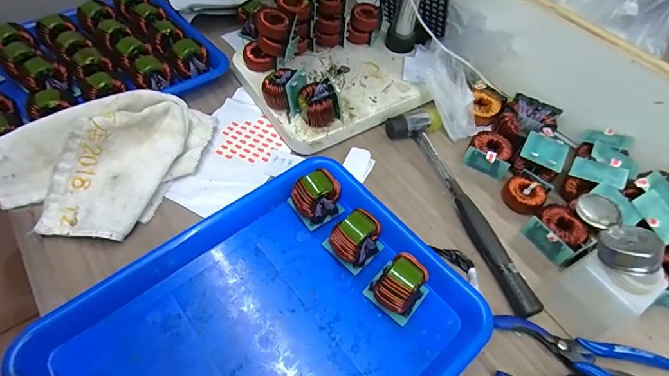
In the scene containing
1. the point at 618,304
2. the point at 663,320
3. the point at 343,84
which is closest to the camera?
the point at 618,304

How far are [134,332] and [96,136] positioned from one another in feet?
0.652

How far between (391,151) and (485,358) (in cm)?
24.8

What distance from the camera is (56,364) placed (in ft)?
0.989

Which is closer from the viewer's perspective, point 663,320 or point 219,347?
point 219,347

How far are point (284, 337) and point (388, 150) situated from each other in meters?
0.254

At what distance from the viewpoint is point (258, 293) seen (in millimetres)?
349

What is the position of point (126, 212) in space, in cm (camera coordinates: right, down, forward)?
(-20.7, 2.5, 36.9)

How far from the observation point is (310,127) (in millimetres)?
443

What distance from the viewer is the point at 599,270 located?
0.297 metres

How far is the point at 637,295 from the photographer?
0.286 m

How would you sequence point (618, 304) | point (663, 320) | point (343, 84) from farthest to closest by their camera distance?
point (343, 84) > point (663, 320) > point (618, 304)

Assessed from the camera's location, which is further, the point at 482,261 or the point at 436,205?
the point at 436,205

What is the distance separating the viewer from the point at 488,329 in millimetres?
315

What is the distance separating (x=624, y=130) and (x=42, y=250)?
0.637 metres

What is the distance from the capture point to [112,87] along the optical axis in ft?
1.421

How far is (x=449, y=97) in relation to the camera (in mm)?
464

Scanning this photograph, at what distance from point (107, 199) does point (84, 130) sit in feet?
0.236

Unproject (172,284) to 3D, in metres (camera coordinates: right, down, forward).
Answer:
(-0.152, 0.091, 0.348)

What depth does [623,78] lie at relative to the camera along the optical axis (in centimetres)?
41.0

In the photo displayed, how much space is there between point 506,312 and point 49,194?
461 mm

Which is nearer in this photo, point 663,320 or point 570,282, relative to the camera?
point 570,282

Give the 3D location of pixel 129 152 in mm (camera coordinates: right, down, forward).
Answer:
(-222, -38, 401)
